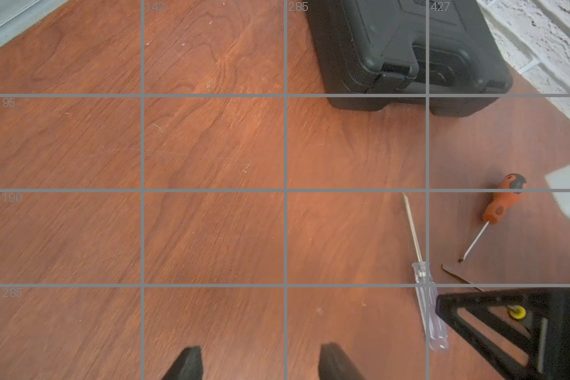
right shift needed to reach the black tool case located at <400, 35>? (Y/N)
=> Y
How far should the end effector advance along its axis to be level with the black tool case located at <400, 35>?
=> About 24.3 centimetres along the axis.
